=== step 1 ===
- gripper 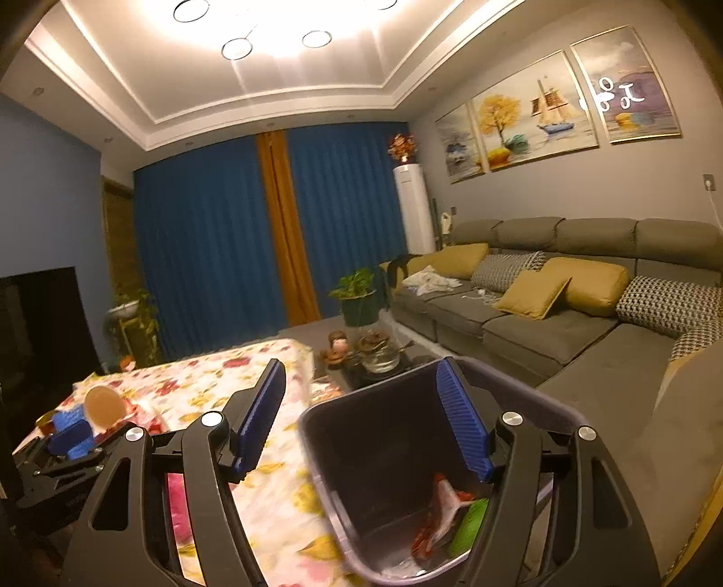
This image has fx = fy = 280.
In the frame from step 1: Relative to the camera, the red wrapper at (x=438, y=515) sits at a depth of twenty-nine centimetres.
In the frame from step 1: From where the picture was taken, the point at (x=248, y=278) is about three hundred two centimetres away.
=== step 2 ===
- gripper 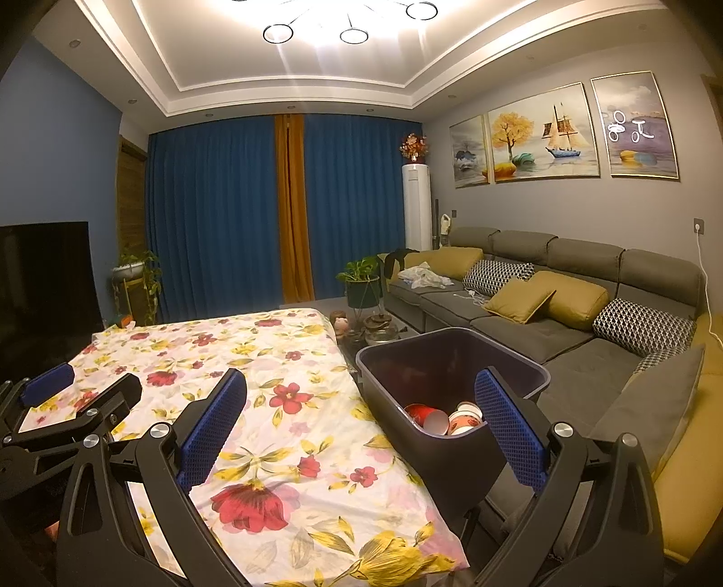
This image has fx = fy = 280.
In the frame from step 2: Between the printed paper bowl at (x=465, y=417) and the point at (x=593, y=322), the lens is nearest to the printed paper bowl at (x=465, y=417).
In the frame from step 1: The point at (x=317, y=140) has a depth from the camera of three hundred two centimetres.
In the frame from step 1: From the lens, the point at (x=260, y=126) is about two hundred sixty-one centimetres away.
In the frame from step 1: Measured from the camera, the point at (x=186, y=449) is six centimetres away.
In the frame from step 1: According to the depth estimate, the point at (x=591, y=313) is one hundred fourteen centimetres from the camera.
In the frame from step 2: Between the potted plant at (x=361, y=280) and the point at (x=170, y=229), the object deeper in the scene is the point at (x=170, y=229).
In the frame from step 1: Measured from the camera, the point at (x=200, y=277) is two hundred eighty-four centimetres away.
